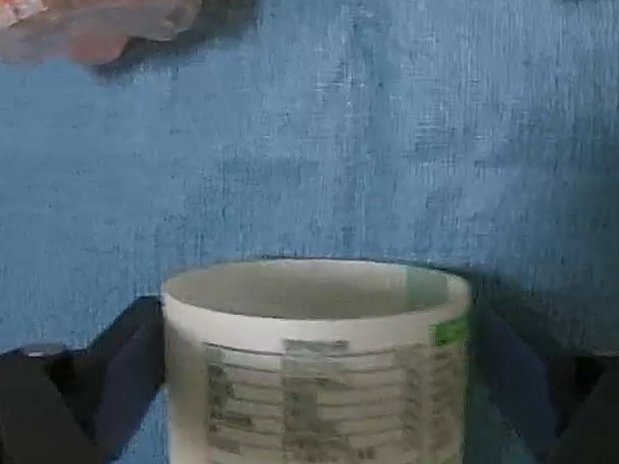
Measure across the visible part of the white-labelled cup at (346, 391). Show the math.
Real span ≈ 5.1 cm
Endpoints: (168, 391), (467, 391)
Span in pixels = 467 − 168 = 299 px
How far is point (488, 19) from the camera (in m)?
0.169
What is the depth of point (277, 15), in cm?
18.7
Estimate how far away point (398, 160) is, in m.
0.177
